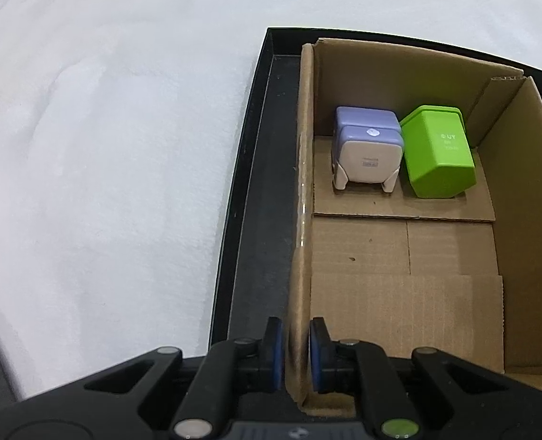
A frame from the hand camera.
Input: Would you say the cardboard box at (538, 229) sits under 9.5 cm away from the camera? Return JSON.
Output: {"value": false}
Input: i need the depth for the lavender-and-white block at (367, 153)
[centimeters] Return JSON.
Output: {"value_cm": 22.5}
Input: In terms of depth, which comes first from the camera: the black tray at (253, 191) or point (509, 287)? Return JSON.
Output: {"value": "point (509, 287)"}
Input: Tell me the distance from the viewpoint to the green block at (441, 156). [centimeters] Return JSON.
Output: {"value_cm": 21.0}
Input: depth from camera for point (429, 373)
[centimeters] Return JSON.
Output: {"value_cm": 7.7}
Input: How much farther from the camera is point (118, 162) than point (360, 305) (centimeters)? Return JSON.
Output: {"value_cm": 8.0}
